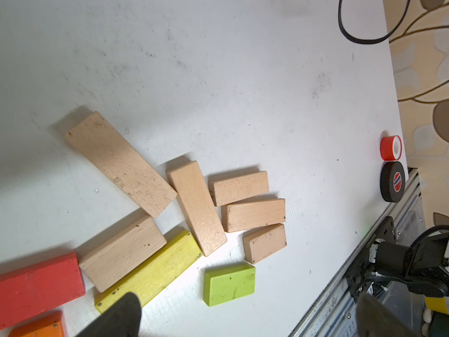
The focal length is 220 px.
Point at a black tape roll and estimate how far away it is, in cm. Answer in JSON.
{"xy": [392, 186], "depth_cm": 47.3}
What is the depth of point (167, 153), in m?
0.21
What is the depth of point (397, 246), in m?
0.41
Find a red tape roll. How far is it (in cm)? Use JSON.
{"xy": [391, 147], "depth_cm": 46.2}
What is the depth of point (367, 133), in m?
0.44
